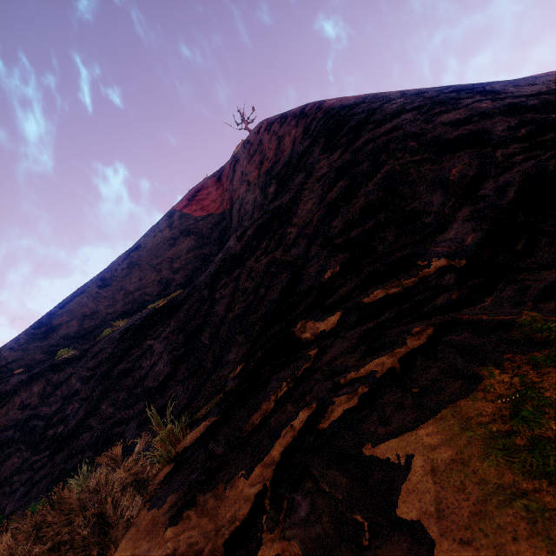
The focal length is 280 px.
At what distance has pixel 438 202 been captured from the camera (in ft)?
10.6

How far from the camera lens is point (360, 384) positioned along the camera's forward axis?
1.70m

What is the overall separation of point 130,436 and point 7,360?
10634mm

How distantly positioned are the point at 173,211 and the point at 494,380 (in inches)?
620

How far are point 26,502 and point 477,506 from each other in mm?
7646

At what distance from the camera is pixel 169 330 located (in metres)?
6.91

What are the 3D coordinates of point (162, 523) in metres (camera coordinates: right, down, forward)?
(-0.74, 1.57, 1.78)

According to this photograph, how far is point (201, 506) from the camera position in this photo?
166 centimetres

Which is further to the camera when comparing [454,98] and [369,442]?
[454,98]

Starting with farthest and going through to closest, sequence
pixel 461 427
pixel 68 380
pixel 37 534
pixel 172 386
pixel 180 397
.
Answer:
pixel 68 380, pixel 172 386, pixel 180 397, pixel 37 534, pixel 461 427

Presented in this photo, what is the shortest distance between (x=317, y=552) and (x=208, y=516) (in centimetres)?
82

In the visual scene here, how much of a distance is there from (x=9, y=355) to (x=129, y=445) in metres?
11.1

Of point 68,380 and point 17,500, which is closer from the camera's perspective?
point 17,500

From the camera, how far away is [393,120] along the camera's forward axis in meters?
4.88

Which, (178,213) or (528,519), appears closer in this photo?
(528,519)

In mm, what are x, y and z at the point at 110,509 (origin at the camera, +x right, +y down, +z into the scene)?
(-1298, 1797, 2158)

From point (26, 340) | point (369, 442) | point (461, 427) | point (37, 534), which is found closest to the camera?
point (461, 427)

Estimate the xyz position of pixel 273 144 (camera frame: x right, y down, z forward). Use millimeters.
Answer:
(-175, -4894, 10203)

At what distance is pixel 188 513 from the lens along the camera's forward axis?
164 centimetres

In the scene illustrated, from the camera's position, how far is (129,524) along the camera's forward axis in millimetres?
2051

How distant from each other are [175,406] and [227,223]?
9071 mm

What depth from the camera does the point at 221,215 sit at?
1294cm

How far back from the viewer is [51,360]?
10.1 metres
